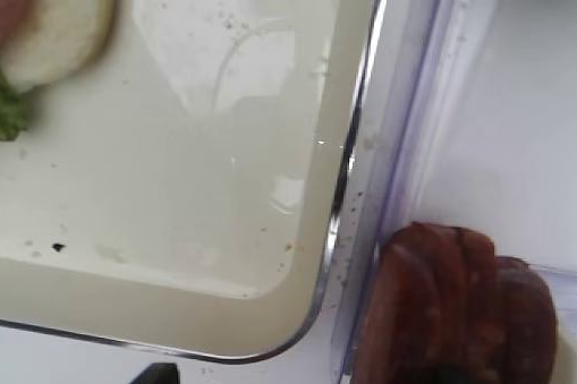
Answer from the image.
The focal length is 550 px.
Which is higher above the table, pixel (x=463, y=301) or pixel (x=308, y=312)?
Pixel (x=463, y=301).

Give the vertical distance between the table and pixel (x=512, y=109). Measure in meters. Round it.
0.00 m.

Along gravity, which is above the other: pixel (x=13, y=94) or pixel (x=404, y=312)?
Pixel (x=404, y=312).

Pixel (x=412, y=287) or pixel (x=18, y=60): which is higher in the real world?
Pixel (x=412, y=287).

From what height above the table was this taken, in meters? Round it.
0.17 m.

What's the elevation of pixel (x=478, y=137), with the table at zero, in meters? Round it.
0.00 m.

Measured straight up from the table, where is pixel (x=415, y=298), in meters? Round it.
0.06 m.

